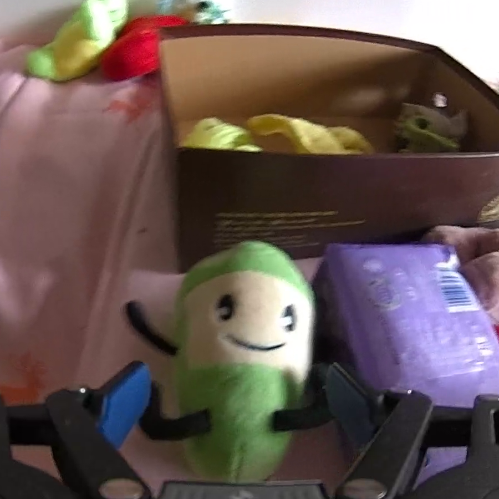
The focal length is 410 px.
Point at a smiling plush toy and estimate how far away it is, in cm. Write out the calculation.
Pixel: (243, 361)
Opposite edges: (175, 352), (309, 373)
Size in pixels = √((309 - 175)² + (373 - 352)²) = 136 px
Physical size ≈ 6.7 cm
Distance = focal length · physical size / size in pixels = 410 · 6.7 / 136 = 20.2 cm
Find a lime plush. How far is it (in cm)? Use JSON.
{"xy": [82, 40], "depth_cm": 44.5}
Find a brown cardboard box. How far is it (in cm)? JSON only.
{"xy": [343, 212], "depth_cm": 26.3}
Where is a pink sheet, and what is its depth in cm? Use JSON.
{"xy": [55, 212], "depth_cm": 33.6}
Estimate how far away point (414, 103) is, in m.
0.451
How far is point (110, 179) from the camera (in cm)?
36.7
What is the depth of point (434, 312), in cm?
21.8
